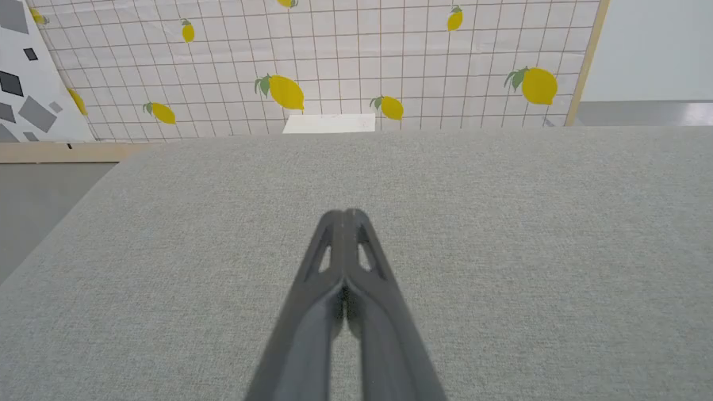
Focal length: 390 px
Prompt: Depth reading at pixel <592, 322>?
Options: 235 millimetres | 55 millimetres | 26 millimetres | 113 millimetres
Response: 235 millimetres

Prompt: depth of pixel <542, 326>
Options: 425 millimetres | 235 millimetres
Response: 235 millimetres

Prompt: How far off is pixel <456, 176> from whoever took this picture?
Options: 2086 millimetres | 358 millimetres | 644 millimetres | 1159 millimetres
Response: 358 millimetres

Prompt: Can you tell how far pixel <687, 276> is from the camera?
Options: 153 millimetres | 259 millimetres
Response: 259 millimetres

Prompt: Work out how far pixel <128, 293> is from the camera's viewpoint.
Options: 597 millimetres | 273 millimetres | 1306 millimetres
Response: 273 millimetres

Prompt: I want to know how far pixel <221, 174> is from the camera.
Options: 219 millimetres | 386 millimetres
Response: 386 millimetres

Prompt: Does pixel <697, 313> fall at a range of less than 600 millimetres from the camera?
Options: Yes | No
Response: Yes

